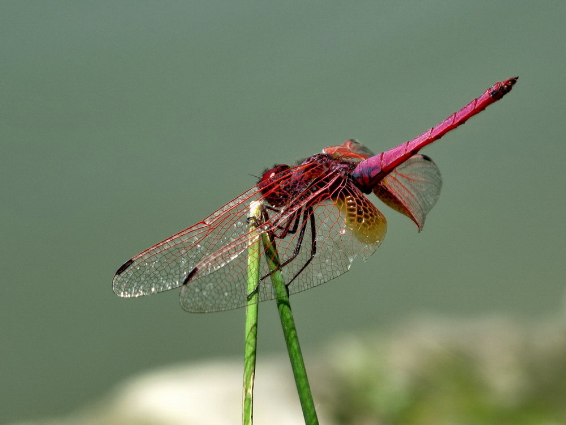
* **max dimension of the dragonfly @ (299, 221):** 5.5cm.
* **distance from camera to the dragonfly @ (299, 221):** 9.4cm.
